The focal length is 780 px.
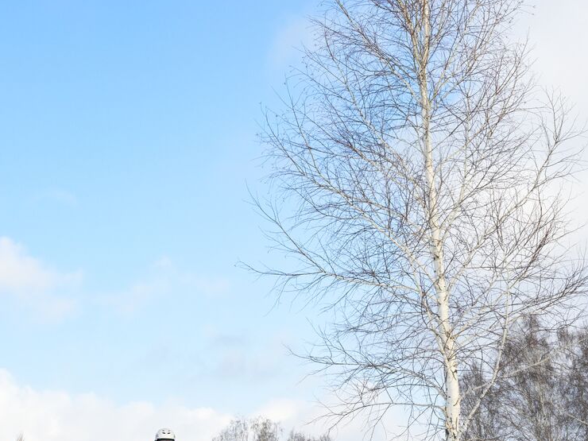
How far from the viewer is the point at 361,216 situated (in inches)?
385

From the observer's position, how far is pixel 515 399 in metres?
21.9

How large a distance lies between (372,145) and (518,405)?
994 cm

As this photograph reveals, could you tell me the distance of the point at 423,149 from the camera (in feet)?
32.7

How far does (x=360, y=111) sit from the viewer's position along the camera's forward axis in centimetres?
1027

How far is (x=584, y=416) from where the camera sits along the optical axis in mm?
25492

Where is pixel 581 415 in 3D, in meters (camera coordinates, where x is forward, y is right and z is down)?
(25.67, 9.81, 6.64)

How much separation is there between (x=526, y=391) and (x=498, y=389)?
828 centimetres

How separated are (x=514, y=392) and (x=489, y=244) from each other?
13251 mm

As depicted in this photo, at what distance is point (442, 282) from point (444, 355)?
0.89m

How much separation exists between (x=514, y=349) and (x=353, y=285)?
237cm

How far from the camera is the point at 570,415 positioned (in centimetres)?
2521

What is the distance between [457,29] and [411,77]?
906 mm

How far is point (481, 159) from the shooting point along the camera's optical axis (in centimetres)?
974

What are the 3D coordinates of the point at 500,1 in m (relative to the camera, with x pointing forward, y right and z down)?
(10.48, 2.79, -2.93)

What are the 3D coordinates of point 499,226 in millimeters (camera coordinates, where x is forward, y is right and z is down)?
(9261, 2478, 75)

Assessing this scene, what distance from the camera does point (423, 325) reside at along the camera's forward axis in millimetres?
9342

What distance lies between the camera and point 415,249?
956 centimetres
